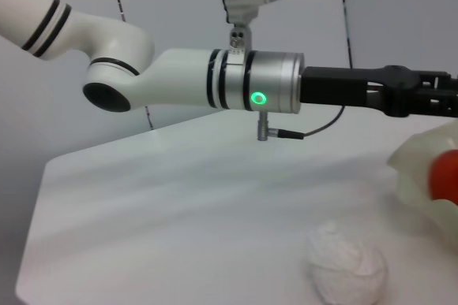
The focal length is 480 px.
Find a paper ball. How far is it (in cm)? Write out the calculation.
Position in the image: (347, 266)
Edge pixels: (308, 264), (385, 264)
Apparent size = 385 - 308 = 77 px
Actual size ≈ 5.9 cm
Depth = focal length * actual size / apparent size = 480 * 5.9 / 77 = 36.8 cm
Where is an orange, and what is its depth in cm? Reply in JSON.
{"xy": [446, 175], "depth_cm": 42.2}
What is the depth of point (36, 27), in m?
0.473
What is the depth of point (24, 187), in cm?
85.7
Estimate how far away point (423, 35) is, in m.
0.708
